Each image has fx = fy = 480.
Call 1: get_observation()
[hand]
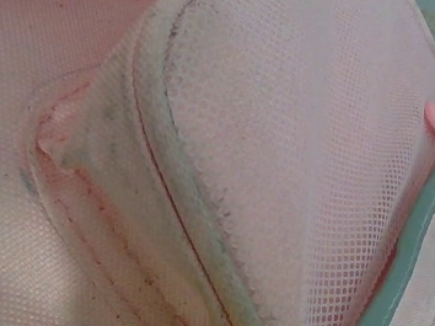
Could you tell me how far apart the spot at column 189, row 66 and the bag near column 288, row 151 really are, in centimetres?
roughly 2.7 centimetres

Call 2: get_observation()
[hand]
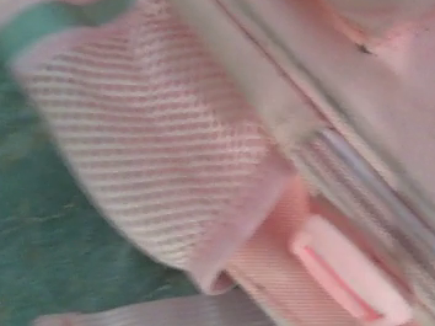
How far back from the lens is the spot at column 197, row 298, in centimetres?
roughly 16.7 centimetres

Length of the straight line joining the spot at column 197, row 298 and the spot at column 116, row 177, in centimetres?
roughly 6.0 centimetres

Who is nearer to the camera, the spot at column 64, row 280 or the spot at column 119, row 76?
the spot at column 119, row 76

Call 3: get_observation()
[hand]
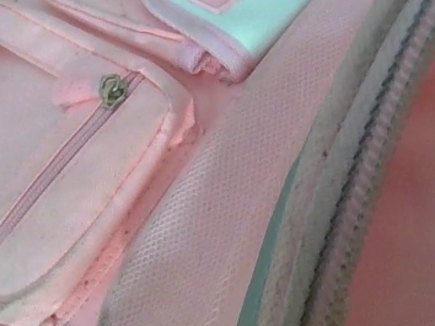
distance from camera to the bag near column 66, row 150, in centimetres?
roughly 18.9 centimetres

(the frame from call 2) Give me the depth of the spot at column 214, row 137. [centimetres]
roughly 13.1 centimetres

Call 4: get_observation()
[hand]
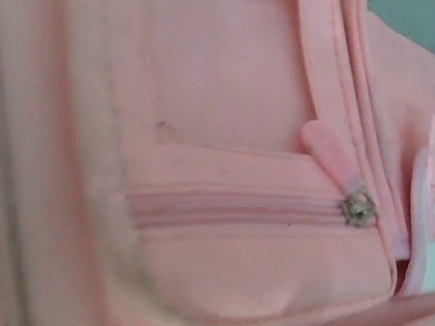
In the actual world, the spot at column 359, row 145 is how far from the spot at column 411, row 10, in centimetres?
roughly 9.4 centimetres

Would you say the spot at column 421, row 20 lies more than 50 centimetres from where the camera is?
nope

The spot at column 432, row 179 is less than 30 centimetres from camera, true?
yep

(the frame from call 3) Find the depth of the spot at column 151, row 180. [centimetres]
roughly 17.7 centimetres

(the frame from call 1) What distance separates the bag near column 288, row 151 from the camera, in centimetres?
roughly 9.7 centimetres

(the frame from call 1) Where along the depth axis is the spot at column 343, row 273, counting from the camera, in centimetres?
roughly 10.3 centimetres

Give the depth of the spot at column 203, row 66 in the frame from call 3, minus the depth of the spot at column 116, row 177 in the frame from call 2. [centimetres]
6.2 centimetres

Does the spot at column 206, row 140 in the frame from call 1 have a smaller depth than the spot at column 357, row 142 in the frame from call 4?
yep

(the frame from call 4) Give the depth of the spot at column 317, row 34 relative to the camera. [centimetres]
roughly 20.5 centimetres

